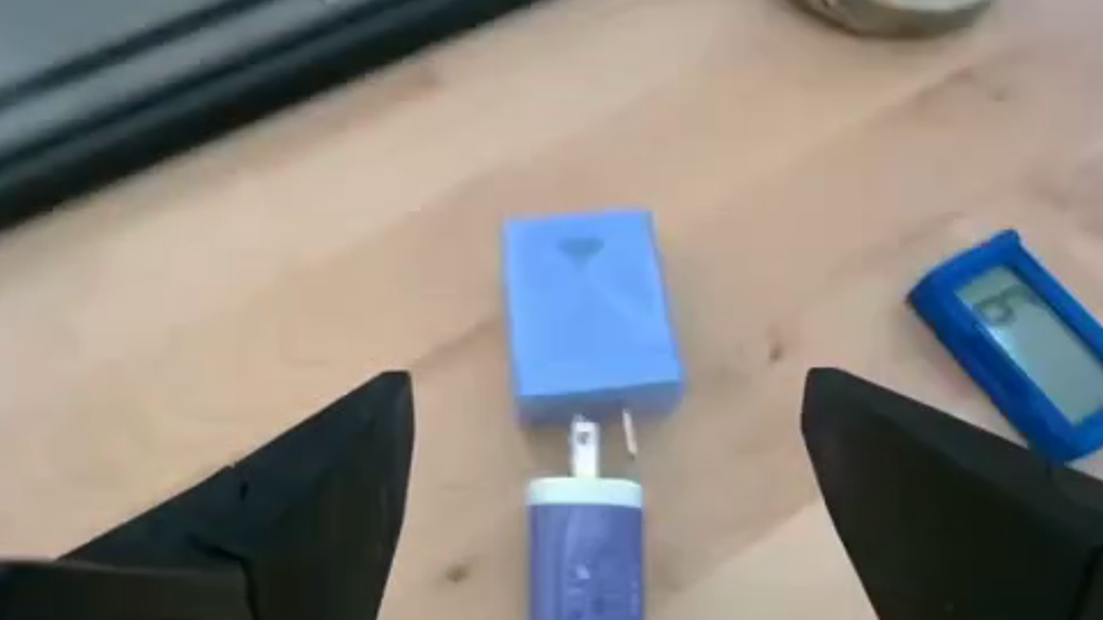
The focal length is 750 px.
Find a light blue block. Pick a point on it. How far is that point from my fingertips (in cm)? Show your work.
Where the fingertips would meet: at (605, 395), depth ≈ 11.0 cm
Light blue block: at (594, 350), depth ≈ 20.2 cm
Forward = object depth - fingertip depth = 20.2 - 11.0 = 9.2 cm
Right of the fingertips ≈ 0.5 cm
Down from the fingertips ≈ 0.4 cm
Distance = √(forward² + right² + down²) = √(9.2² + 0.5² + 0.4²) = 9.2 cm
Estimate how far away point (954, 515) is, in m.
0.073
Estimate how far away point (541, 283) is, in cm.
21.3
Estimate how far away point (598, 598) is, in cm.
17.2
